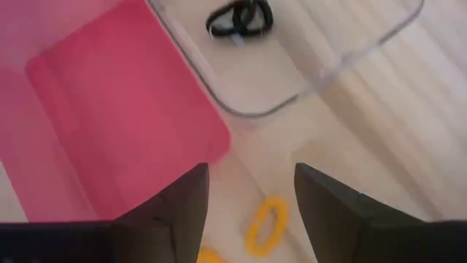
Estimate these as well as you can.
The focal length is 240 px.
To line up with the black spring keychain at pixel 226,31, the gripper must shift left.
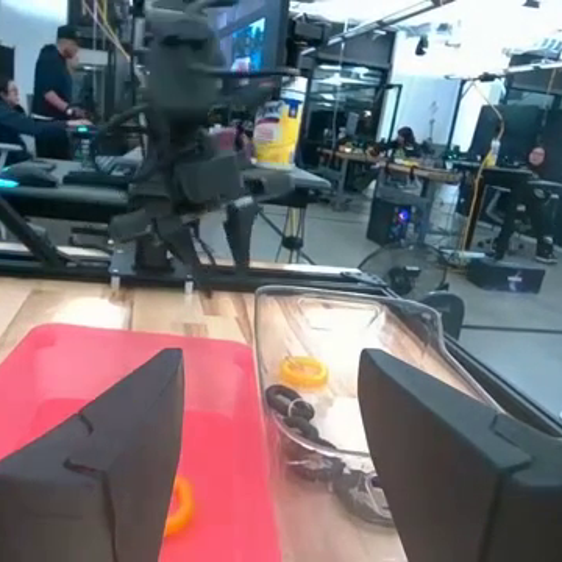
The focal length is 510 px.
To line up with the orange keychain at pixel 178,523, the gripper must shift left.
